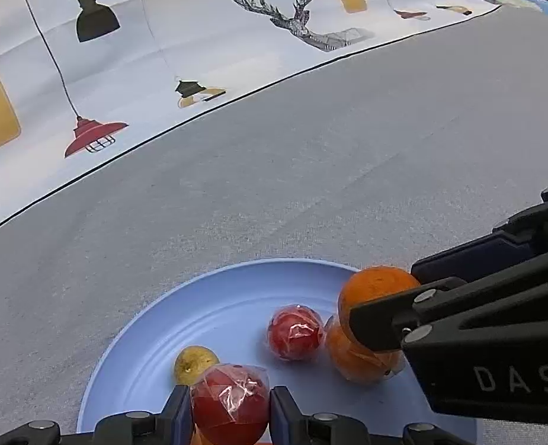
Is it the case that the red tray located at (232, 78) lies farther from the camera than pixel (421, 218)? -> No red tray in view, so I can't say.
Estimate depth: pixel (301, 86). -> 459 millimetres.
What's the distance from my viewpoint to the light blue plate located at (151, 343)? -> 199 millimetres.
